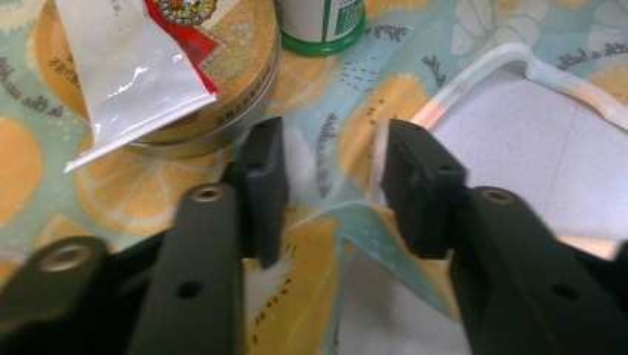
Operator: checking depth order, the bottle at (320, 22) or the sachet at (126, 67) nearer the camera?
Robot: Looks like the sachet.
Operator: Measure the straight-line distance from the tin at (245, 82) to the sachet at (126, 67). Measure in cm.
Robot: Straight line: 3.0 cm.
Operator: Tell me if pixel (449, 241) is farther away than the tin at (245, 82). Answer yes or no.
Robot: No
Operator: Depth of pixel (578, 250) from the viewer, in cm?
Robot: That's 5.7 cm.
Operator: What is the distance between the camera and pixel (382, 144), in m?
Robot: Maybe 0.107 m.
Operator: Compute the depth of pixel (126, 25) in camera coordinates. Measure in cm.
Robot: It's roughly 7.6 cm from the lens.
